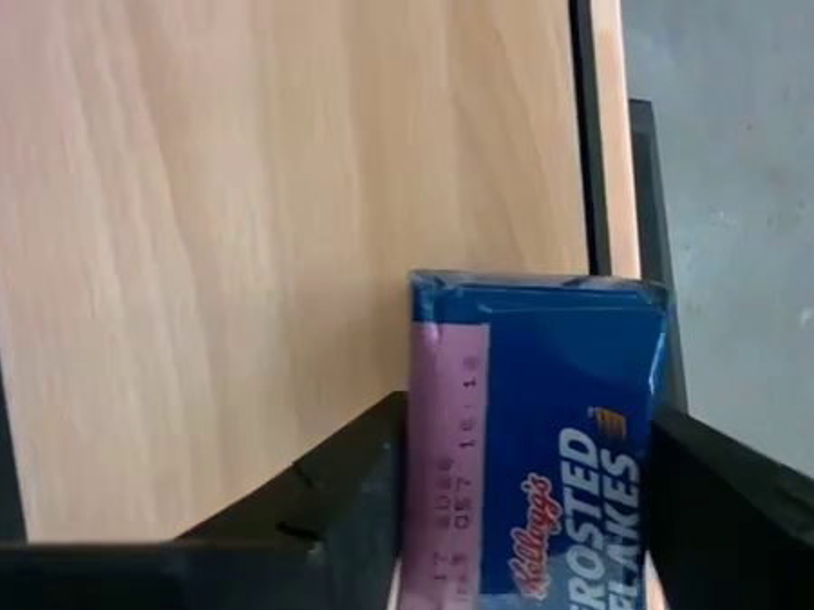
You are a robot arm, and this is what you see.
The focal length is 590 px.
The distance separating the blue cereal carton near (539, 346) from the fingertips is 29mm.
